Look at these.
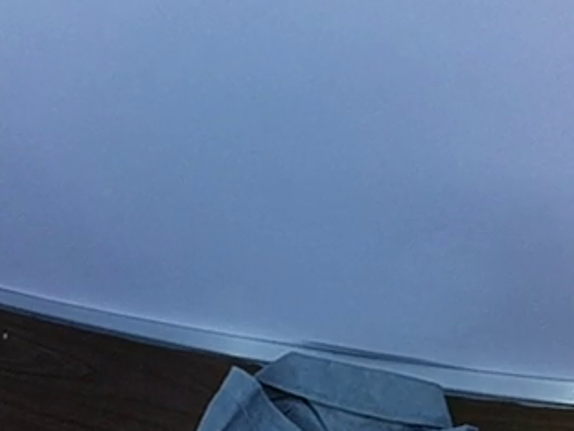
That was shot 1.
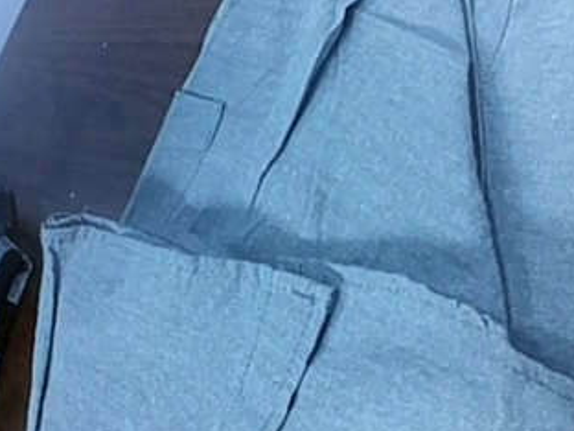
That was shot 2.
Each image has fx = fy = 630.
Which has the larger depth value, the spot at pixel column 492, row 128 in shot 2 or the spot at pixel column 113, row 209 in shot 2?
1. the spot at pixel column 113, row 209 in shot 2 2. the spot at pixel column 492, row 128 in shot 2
1
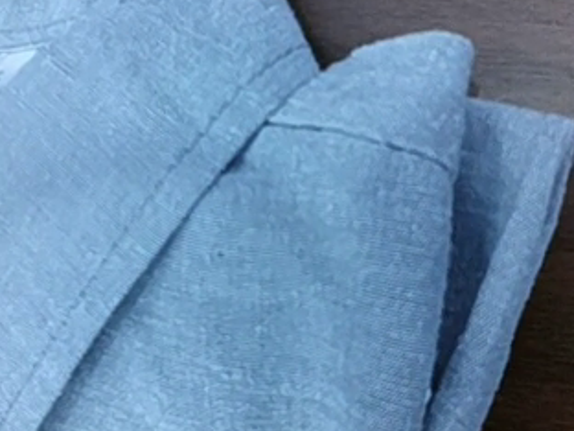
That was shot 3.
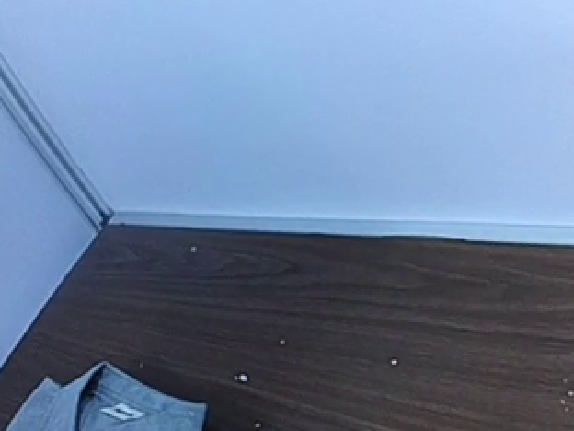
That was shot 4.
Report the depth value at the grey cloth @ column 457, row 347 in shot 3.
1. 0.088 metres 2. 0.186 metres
1
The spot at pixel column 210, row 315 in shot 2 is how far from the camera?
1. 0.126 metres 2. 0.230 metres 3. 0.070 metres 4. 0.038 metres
2
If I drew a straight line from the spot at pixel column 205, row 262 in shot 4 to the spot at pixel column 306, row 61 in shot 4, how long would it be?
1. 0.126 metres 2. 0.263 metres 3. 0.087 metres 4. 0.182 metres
2
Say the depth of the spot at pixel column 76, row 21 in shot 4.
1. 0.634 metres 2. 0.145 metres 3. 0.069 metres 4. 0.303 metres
1
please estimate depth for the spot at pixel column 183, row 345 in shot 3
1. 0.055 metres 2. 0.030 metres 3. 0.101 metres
3
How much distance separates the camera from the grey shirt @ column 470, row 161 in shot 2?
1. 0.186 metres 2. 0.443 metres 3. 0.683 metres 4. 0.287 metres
1
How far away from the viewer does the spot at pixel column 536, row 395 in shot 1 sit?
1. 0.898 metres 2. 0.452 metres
2
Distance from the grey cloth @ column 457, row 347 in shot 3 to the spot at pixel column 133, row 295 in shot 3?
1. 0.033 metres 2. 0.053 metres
2
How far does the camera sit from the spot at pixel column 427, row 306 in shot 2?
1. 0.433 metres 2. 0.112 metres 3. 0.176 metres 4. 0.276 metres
3
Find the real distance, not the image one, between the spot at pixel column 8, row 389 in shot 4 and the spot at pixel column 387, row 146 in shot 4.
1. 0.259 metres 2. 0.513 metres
2
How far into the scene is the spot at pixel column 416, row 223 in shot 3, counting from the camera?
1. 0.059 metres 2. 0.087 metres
2
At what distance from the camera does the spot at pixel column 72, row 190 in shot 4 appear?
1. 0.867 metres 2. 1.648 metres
1
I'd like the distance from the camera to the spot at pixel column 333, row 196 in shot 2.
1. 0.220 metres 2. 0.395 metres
1
